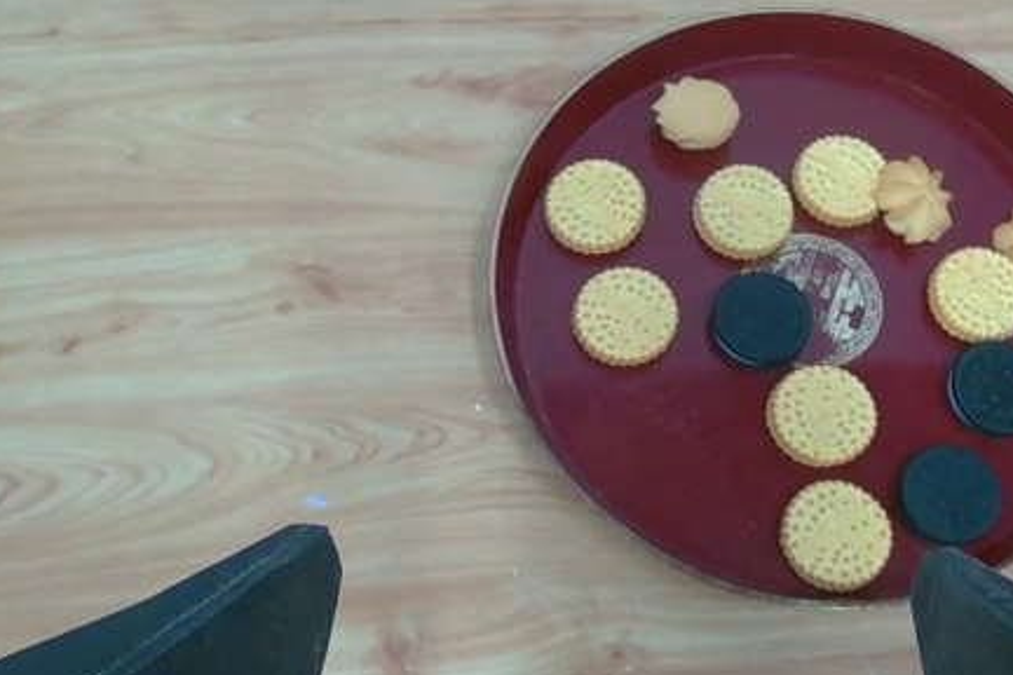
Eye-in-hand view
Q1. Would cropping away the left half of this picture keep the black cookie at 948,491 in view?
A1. yes

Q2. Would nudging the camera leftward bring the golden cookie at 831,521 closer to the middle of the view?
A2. no

